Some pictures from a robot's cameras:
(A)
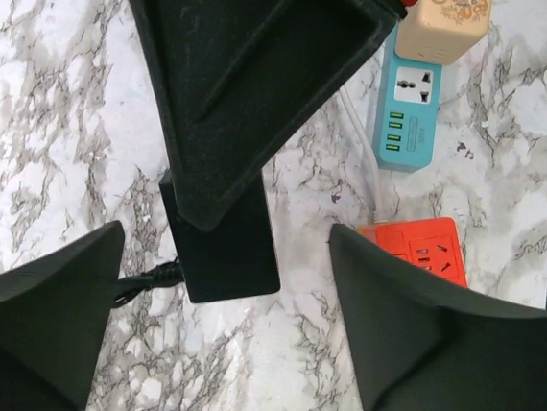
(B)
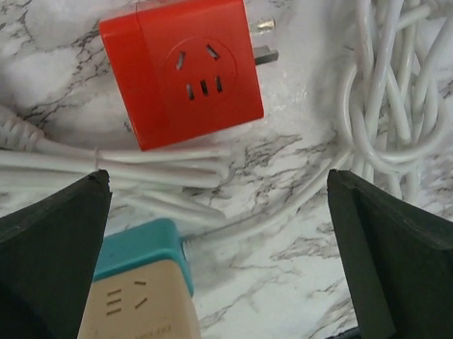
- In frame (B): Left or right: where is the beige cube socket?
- left
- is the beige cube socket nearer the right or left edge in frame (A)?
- right
